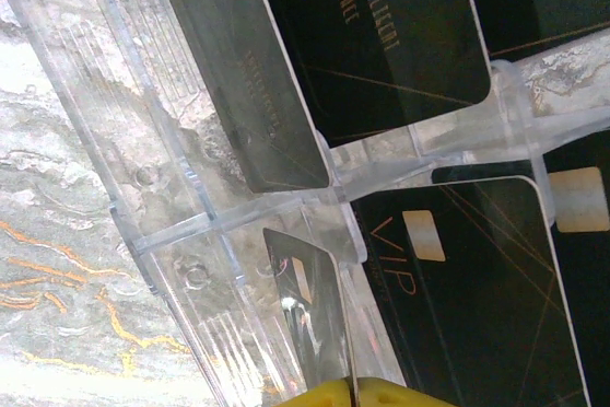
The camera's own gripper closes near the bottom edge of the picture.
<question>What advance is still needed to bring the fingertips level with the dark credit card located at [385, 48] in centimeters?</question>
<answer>0.7 cm</answer>
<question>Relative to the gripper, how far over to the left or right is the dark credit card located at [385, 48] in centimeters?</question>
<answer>0.5 cm to the right</answer>
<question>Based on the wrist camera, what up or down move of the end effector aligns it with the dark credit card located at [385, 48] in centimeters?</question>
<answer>7.0 cm up</answer>
